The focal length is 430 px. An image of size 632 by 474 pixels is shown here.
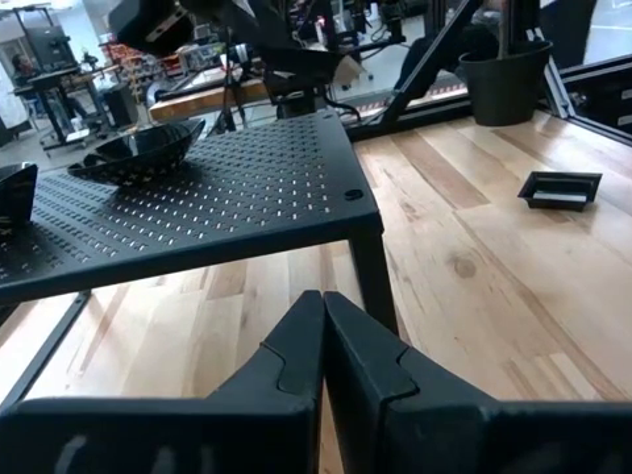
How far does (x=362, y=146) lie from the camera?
72.4 cm

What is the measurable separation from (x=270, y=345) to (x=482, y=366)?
9.53 inches

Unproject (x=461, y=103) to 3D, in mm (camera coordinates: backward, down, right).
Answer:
(-750, -230, 249)

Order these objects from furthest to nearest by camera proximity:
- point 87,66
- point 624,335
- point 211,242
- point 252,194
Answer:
point 87,66 > point 624,335 > point 252,194 > point 211,242

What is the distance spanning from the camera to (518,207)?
0.443m

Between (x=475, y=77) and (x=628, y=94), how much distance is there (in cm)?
30.9

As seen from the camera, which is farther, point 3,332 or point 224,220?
point 3,332

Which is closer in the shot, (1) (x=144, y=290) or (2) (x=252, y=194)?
(2) (x=252, y=194)

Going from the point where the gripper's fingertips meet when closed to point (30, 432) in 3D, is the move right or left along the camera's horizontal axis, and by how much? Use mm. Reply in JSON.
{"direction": "left", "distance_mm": 26}

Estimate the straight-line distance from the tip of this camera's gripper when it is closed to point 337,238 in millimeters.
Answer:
90

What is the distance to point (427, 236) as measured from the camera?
0.429 metres

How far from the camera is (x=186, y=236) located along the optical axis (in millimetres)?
210

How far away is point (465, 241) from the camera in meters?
0.409

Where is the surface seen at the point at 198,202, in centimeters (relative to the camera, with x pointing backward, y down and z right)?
(-24.9, -2.1, -7.0)

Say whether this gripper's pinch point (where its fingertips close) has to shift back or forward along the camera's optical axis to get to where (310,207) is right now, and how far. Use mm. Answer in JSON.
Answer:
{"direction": "forward", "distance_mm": 102}

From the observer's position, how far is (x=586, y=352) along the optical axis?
0.896 feet

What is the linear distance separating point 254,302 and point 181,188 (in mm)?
149

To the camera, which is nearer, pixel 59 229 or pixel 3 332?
pixel 59 229

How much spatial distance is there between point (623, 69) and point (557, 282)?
0.615 metres

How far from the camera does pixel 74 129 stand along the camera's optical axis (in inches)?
141.01

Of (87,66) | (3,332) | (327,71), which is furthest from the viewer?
(87,66)

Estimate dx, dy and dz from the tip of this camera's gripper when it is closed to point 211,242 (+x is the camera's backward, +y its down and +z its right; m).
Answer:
(-0.088, -0.017, -0.053)

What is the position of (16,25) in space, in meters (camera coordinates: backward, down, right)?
(-3.215, -1.677, -2.376)

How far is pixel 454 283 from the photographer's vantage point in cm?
35.6

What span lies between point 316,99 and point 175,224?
0.542 metres

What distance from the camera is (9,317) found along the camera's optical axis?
45.4 centimetres

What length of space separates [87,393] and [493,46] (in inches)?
29.03
